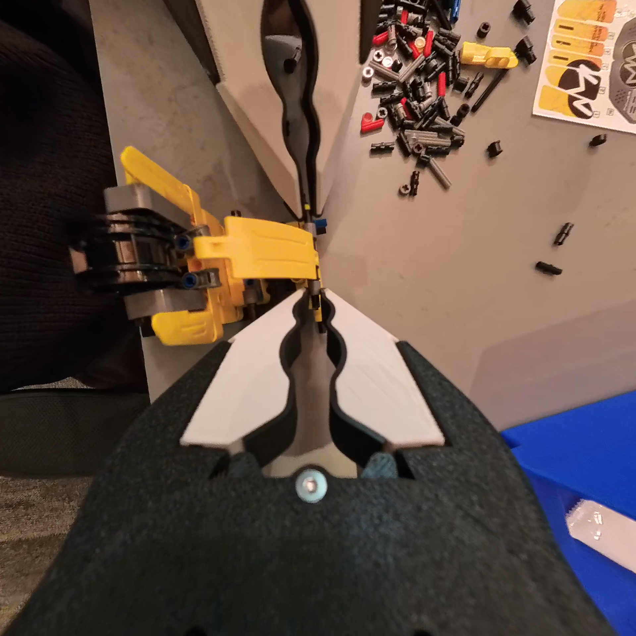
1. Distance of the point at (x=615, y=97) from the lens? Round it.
about 19 cm
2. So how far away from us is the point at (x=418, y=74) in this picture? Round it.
about 19 cm
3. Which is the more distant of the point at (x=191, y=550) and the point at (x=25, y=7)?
the point at (x=25, y=7)
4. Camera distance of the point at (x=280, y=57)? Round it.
about 19 cm
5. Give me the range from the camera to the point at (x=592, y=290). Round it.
about 20 cm
